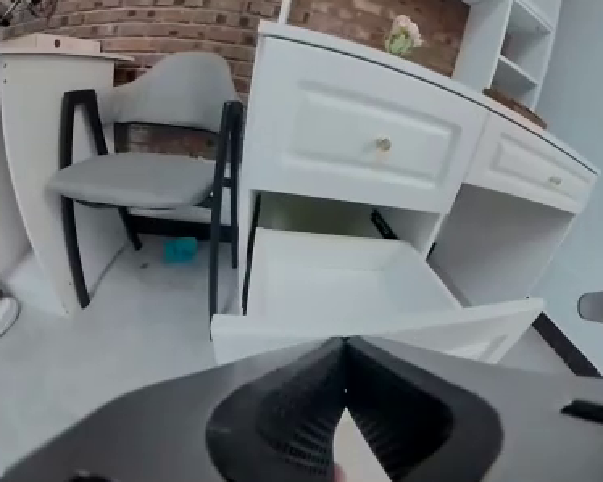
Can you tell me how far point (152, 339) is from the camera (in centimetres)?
68.8

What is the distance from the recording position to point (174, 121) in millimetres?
760

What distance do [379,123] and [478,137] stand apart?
0.659 ft

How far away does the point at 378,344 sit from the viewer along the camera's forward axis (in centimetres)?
9.9

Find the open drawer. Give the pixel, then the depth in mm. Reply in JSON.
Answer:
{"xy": [337, 279], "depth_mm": 501}

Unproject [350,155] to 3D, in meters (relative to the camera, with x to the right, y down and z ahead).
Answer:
(0.074, -0.132, 0.354)

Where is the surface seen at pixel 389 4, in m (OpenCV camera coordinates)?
(0.316, -0.941, 0.665)

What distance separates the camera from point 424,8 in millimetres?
666

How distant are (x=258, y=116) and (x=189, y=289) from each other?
0.740 m

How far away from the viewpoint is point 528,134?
34.2 cm

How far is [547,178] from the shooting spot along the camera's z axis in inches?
15.96

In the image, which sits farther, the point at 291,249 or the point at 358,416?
the point at 291,249

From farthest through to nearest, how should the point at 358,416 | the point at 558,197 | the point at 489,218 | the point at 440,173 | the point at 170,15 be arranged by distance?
the point at 489,218, the point at 170,15, the point at 558,197, the point at 440,173, the point at 358,416

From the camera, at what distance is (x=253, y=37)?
738mm

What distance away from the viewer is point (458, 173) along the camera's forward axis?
38.1 centimetres

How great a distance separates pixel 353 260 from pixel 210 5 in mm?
1026

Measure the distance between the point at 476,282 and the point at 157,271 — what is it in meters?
1.369
